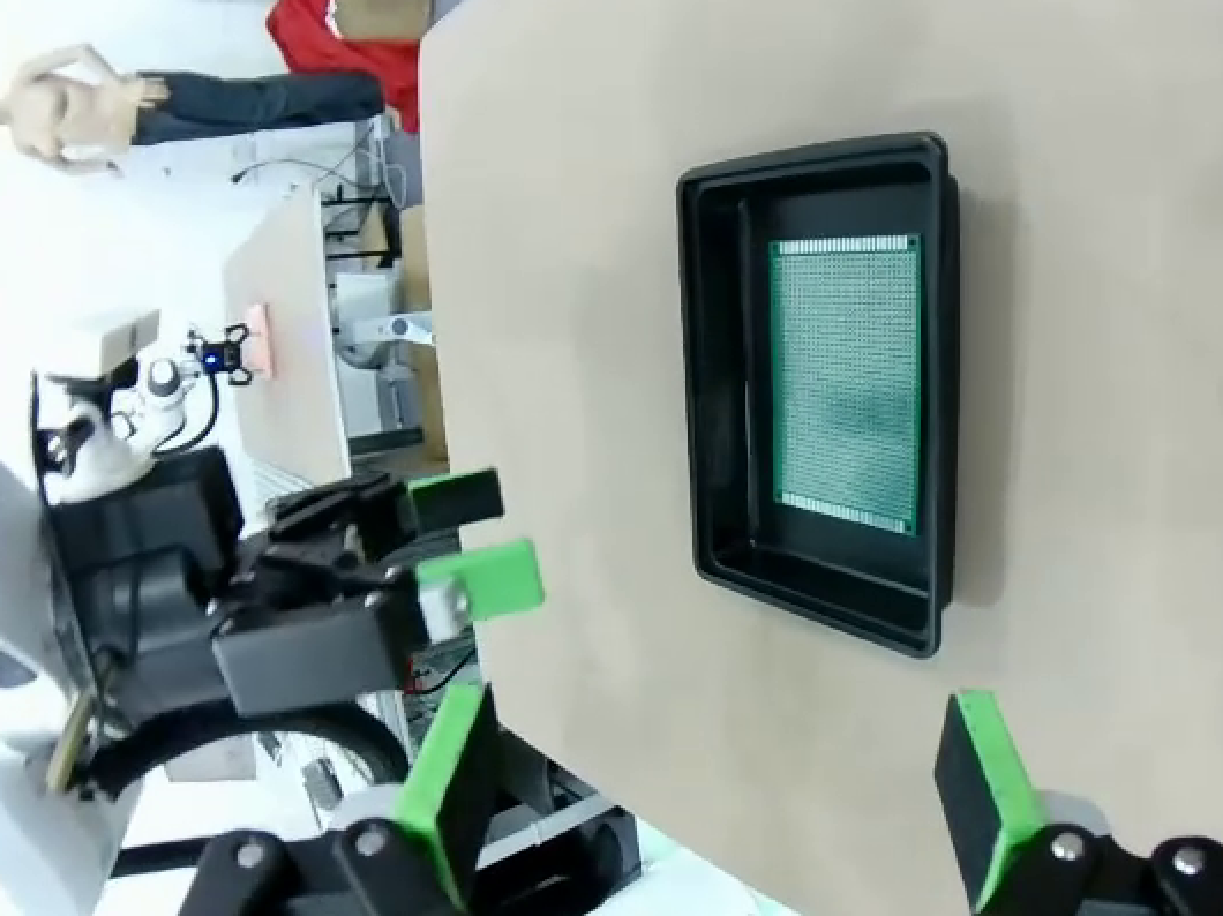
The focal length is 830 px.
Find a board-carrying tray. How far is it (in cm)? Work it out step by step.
Pixel: (818, 252)
Edge pixels: (818, 146), (818, 619)
Size in the image = 619 − 146 = 473 px
Actual size ≈ 18.9 cm
Depth = focal length × actual size / size in the image = 830 × 18.9 / 473 = 33.2 cm
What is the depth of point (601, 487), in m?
0.495
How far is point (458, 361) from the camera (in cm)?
61.6
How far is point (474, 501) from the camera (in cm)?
33.5
